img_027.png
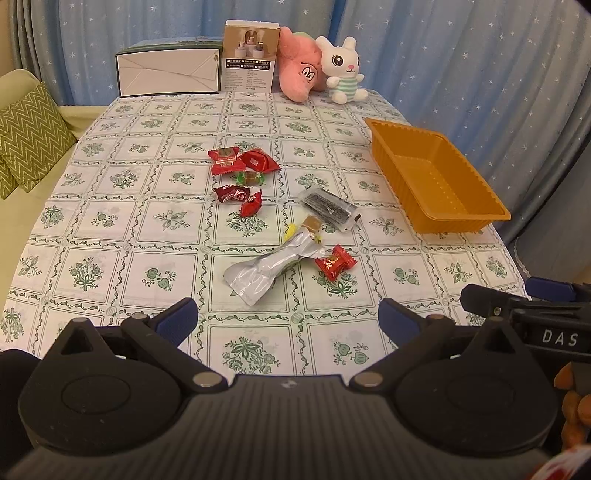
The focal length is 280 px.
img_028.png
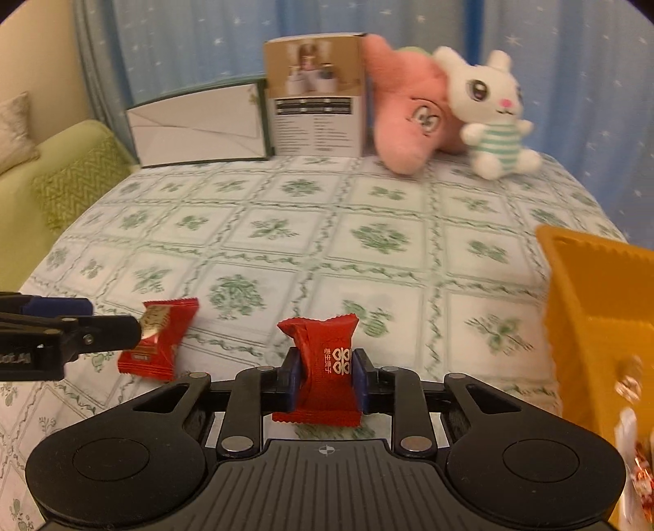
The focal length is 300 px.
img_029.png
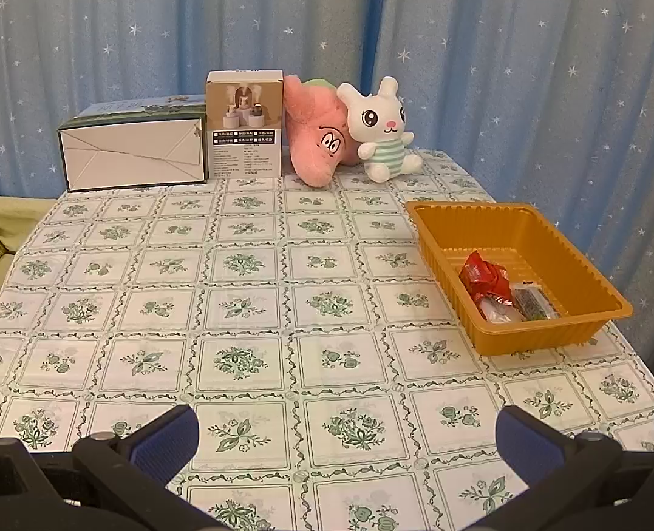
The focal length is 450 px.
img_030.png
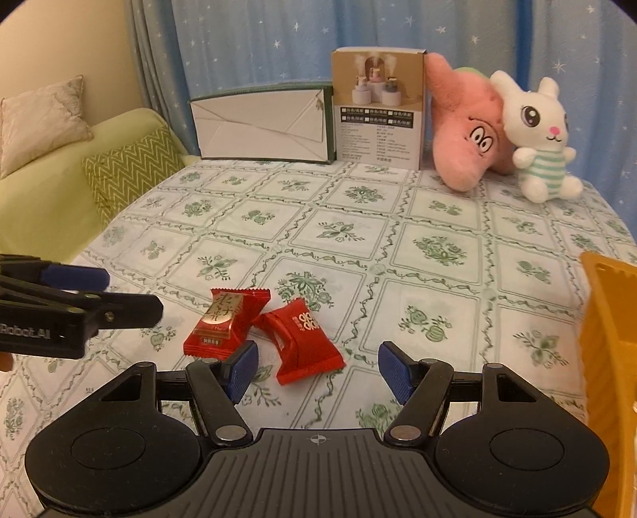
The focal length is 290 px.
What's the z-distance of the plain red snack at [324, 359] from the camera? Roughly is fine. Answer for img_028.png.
I'd say 131 mm.

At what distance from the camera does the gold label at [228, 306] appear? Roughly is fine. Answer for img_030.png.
202 mm from the camera.

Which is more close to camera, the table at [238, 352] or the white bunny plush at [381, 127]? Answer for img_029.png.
That would be the table.

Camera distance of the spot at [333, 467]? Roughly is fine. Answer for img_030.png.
About 47 mm from the camera.

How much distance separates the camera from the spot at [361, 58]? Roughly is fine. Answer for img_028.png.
Estimated at 317 mm.

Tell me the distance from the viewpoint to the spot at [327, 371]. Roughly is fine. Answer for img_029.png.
That's 434 mm.

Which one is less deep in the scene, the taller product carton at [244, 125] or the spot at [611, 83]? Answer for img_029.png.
The taller product carton at [244, 125] is the nearer one.

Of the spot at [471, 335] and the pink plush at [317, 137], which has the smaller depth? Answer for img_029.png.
the spot at [471, 335]

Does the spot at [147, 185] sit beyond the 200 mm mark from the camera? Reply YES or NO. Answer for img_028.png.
YES.

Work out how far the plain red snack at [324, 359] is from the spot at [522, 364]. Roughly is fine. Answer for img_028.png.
Best guess: 139 mm.

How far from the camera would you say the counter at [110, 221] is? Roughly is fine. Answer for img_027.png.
Depth: 318 mm.

